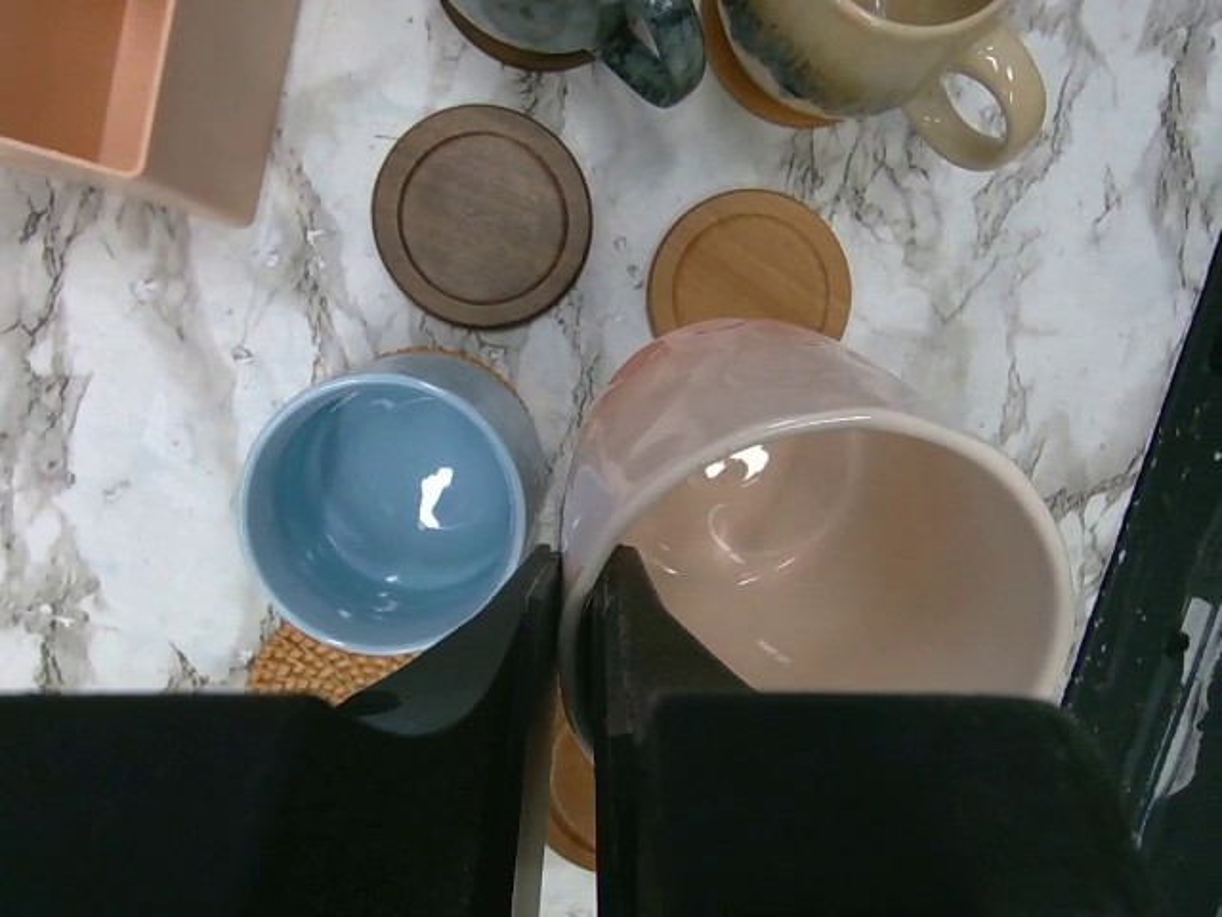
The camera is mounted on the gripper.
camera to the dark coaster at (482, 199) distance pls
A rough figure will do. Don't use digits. three hundred six millimetres
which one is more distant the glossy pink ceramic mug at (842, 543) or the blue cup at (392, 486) the blue cup
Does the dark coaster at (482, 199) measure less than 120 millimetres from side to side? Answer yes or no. yes
